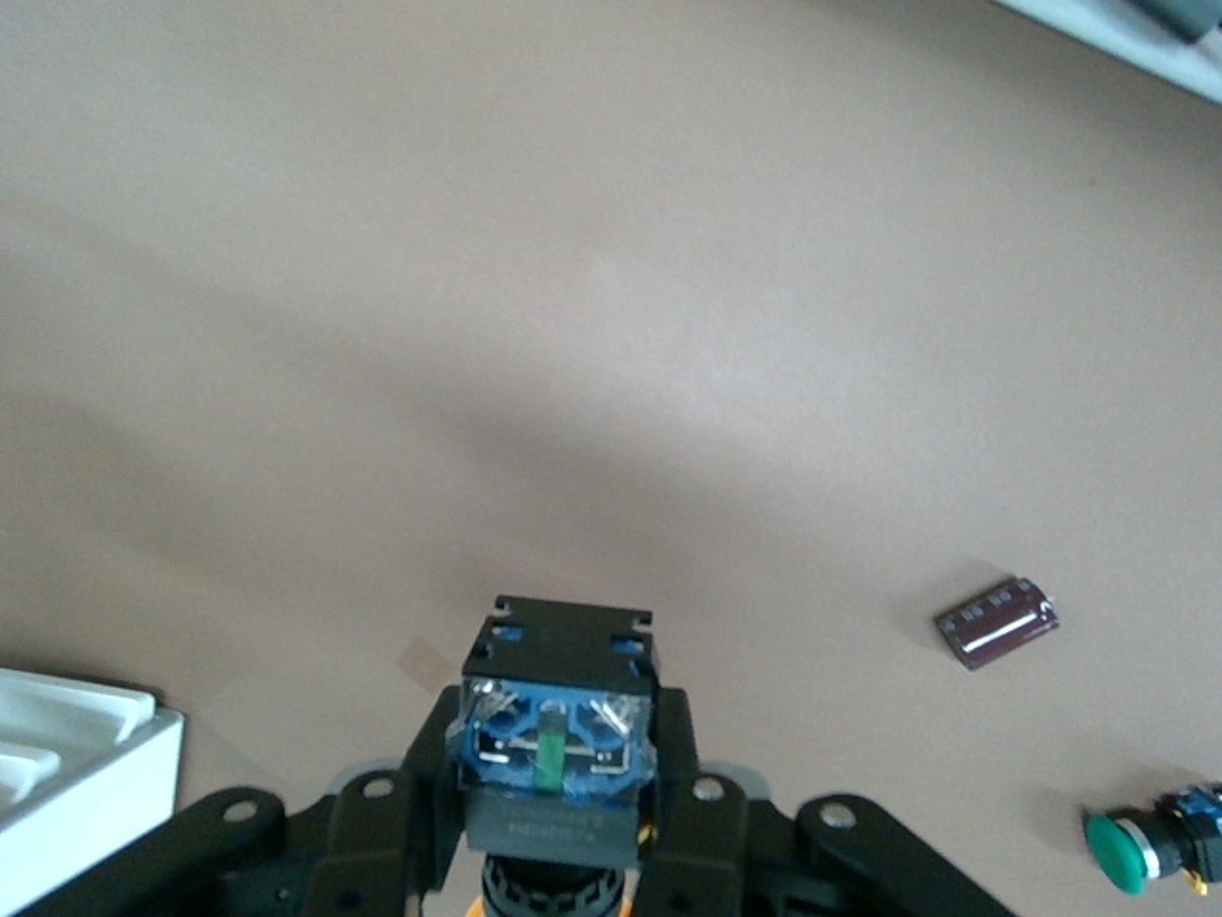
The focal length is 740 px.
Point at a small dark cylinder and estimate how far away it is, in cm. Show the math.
Location: (999, 623)
Opposite edges: (947, 646), (1045, 594)
Apparent span = √((1045 − 947)² + (646 − 594)²) = 111 px
Real span ≈ 5.6 cm
Depth = focal length × real span ÷ apparent span = 740 × 5.6 ÷ 111 = 37.3 cm
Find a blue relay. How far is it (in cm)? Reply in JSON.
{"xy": [554, 734], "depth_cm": 13.7}
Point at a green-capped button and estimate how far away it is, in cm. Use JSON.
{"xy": [1142, 845], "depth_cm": 38.6}
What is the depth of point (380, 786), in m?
0.117
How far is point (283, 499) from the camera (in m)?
0.429
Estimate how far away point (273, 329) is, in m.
0.420
